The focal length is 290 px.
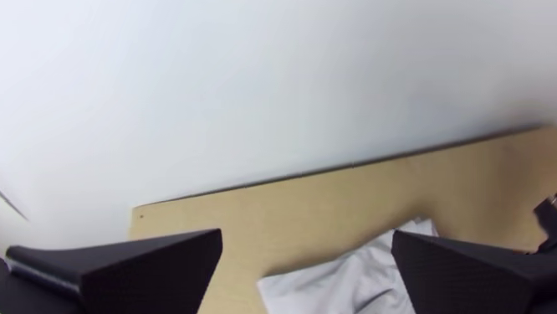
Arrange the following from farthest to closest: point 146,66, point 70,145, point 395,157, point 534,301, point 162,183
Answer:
1. point 395,157
2. point 162,183
3. point 70,145
4. point 146,66
5. point 534,301

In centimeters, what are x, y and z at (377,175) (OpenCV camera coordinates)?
(19.8, 3.7, 55.7)

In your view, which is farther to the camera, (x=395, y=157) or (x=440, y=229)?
(x=395, y=157)

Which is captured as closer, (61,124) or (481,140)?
(61,124)

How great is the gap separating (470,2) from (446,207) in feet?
1.25

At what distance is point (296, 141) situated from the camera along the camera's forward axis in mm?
516

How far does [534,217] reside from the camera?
0.43m

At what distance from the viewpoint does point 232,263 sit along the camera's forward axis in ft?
1.57

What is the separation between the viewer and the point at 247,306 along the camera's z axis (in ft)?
1.41

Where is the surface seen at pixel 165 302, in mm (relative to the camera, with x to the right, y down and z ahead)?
(-31, 38, 66)

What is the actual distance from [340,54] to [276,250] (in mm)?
337

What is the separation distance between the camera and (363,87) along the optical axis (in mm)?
443

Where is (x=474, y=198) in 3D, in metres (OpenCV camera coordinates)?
(0.399, 0.084, 0.491)

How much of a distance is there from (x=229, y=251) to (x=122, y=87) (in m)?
0.33

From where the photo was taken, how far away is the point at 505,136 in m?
0.57

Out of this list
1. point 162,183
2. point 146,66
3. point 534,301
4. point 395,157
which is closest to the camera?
point 534,301

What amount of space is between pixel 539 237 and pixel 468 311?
2.042 feet

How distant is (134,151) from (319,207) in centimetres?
35.1

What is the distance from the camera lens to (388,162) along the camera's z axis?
57.2 cm

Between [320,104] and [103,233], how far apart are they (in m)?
0.64

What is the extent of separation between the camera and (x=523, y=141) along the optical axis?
0.56 m

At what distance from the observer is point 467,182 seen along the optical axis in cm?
51.6

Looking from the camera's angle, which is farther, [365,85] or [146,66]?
[365,85]
